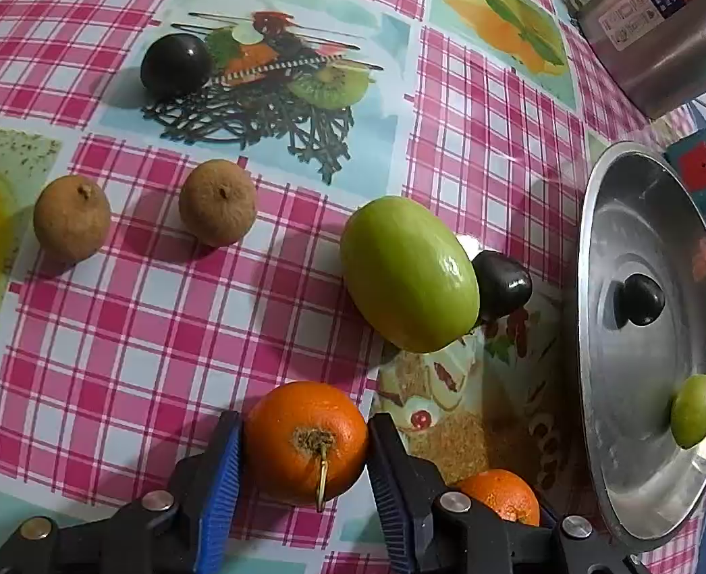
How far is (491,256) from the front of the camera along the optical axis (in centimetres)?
15.4

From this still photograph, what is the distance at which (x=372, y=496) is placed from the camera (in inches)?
5.28

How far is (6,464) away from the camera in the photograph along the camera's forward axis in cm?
8.9

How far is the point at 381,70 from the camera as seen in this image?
0.17 m

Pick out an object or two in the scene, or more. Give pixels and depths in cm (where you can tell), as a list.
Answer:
- brown fruit (216,203): 11.3 cm
- kettle (698,13)

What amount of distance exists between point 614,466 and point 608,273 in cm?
10.9

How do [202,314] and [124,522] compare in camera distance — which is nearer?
[124,522]

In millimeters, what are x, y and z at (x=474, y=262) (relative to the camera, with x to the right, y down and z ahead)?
(47, -10, 155)

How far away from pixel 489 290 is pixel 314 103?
0.10 m

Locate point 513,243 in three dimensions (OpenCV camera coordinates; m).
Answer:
(0.074, -0.020, 0.180)

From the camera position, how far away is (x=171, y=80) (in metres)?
0.12

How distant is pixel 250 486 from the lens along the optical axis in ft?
0.39

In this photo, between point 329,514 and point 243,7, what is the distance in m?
0.21

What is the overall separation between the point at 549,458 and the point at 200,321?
16.4 centimetres

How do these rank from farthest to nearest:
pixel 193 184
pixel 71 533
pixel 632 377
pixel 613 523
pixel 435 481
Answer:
pixel 632 377 → pixel 613 523 → pixel 193 184 → pixel 435 481 → pixel 71 533

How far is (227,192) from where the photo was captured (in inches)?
4.47

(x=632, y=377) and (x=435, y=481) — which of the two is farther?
(x=632, y=377)

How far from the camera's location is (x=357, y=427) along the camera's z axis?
109mm
